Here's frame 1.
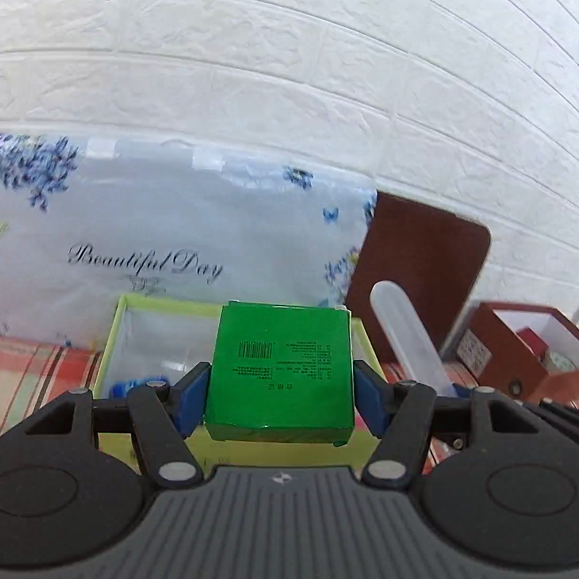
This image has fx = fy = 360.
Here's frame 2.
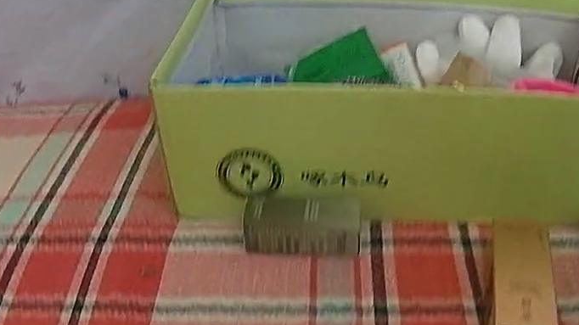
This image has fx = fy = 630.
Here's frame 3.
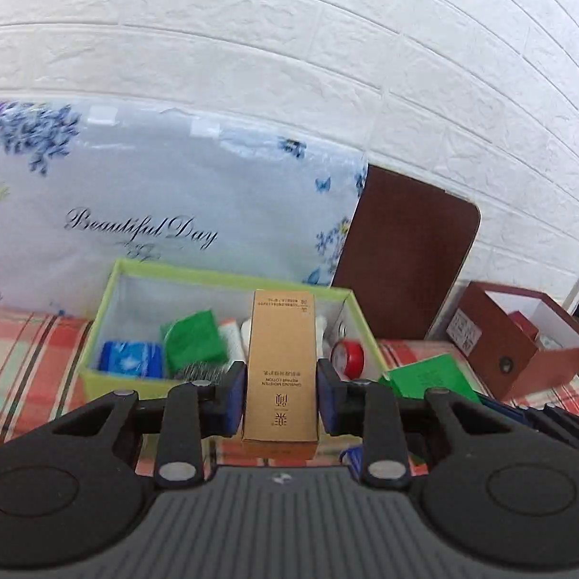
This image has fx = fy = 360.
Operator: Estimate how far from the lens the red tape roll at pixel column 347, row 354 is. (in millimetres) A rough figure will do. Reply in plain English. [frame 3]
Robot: Roughly 369 mm from the viewpoint.
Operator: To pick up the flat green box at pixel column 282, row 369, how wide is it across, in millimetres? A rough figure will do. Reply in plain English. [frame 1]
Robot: I'd estimate 56 mm.
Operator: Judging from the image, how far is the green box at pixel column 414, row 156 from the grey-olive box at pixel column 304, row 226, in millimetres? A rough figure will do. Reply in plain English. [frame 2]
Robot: About 67 mm.
